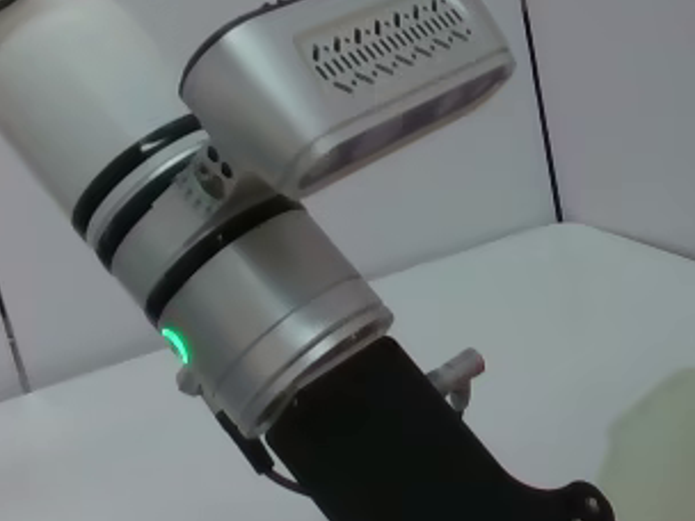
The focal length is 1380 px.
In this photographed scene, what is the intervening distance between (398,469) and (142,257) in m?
0.094

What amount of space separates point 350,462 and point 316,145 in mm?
88

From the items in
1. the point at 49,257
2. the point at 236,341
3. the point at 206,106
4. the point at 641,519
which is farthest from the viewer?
the point at 49,257

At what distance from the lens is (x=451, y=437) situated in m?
0.362

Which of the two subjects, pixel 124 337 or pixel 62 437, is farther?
pixel 124 337

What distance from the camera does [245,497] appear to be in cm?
70.6

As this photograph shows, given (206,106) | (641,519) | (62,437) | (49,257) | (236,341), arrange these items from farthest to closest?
(49,257)
(62,437)
(641,519)
(236,341)
(206,106)

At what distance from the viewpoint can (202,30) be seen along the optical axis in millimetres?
919

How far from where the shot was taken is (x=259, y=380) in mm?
368

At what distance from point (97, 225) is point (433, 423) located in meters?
0.112

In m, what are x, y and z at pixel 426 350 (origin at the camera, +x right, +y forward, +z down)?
(0.048, 0.839, 0.055)

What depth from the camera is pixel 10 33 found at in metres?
0.421

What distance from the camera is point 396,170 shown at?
0.990 metres

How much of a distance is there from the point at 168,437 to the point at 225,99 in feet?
1.617

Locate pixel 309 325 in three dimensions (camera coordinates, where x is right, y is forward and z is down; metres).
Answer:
(-0.010, 0.369, 0.017)

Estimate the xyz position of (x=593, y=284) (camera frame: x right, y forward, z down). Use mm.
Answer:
(160, 894, 16)

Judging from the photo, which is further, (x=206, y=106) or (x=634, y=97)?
(x=634, y=97)

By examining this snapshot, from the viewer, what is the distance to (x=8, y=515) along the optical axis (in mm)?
747

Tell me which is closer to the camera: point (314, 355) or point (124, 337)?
point (314, 355)

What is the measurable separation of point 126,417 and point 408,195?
0.270 metres

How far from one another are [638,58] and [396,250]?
23.1 centimetres

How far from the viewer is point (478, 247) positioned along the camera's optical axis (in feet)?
3.341

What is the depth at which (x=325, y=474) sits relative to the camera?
36.2cm
